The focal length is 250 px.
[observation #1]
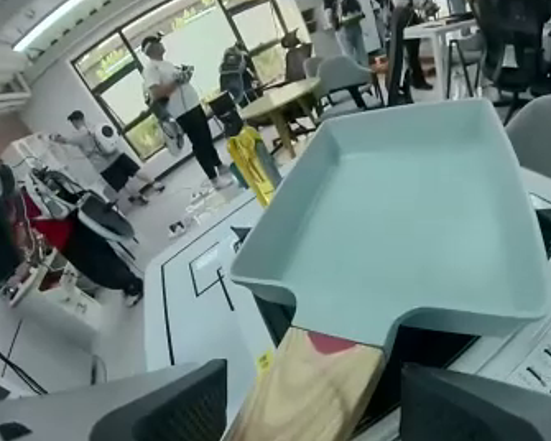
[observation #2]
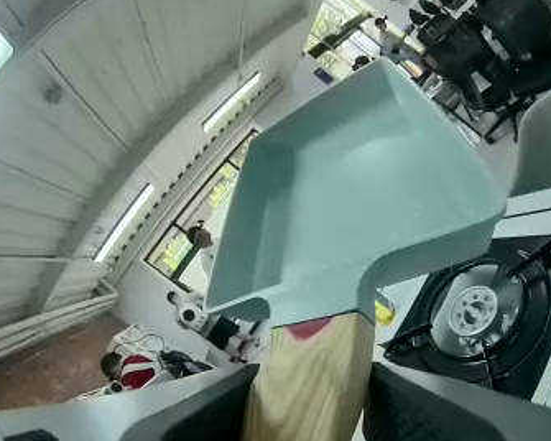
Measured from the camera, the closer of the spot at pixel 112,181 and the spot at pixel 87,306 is the spot at pixel 112,181.
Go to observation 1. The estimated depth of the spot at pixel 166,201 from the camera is 3.34 m.
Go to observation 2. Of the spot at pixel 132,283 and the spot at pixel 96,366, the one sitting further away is the spot at pixel 132,283.
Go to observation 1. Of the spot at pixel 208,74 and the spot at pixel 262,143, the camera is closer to the spot at pixel 262,143.
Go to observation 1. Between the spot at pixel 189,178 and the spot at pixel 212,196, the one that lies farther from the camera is the spot at pixel 189,178.
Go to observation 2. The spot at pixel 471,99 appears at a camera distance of 1.52 m.
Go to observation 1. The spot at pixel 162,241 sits 2.56 m from the camera.
